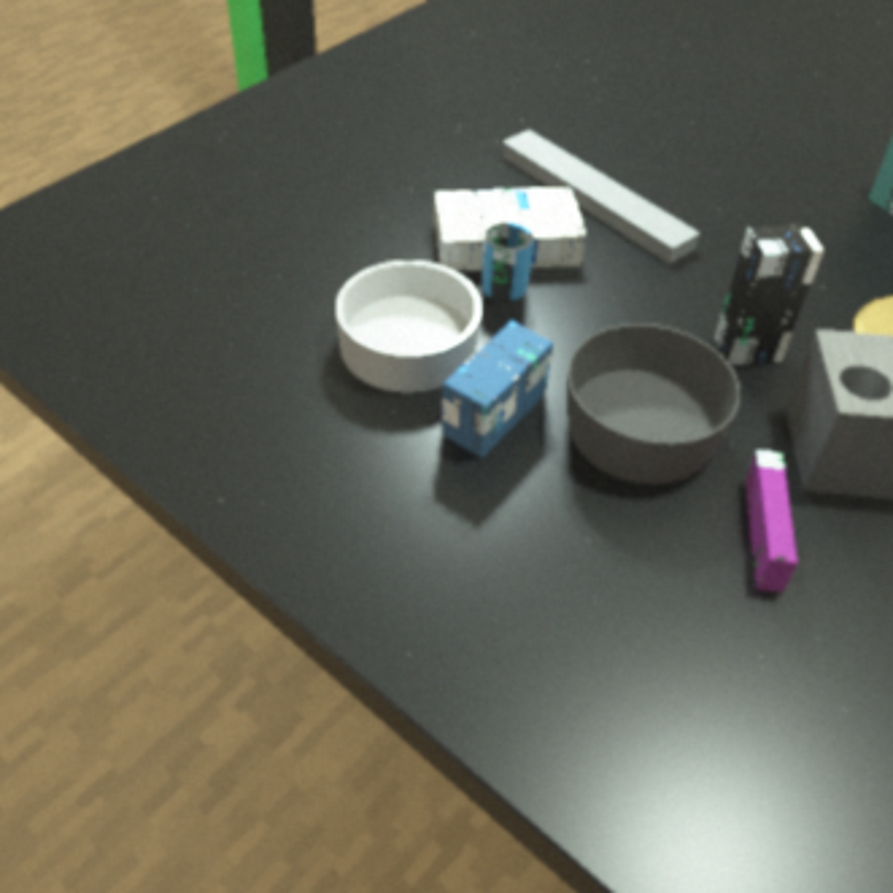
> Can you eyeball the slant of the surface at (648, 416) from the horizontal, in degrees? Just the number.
0
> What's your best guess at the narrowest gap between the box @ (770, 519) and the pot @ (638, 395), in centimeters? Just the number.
2.0
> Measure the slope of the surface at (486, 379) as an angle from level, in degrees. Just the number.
1
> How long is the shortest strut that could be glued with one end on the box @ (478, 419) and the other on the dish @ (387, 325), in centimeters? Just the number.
2.1
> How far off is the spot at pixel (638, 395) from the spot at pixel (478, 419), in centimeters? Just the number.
12.0
